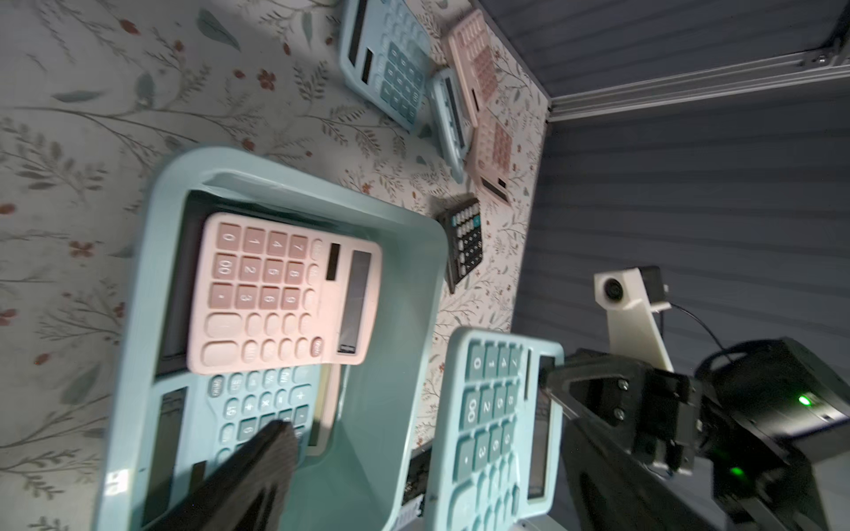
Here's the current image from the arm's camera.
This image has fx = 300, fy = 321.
If the camera's near clipping plane were pushed steadily outward, which of the pink calculator @ (287,282) or the black calculator @ (461,220) would get clipped first?
The pink calculator
Which way could the pink calculator @ (287,282) slide in the image and risk hitting the blue calculator @ (450,126), right or left?
Right
Sweeping your eyes left to right across the picture, which one do you see second, the pink calculator @ (287,282) or the black calculator @ (461,220)?
The black calculator
To make the pink calculator @ (287,282) as far from the camera as the black calculator @ (461,220), which way would the pink calculator @ (287,282) need to move, toward the camera or away from the camera?
Away from the camera
Sliding a ruler held flat across the picture from its top edge downward, which of the black calculator @ (461,220) or the blue calculator @ (450,126) does the ruler reach first?
The blue calculator
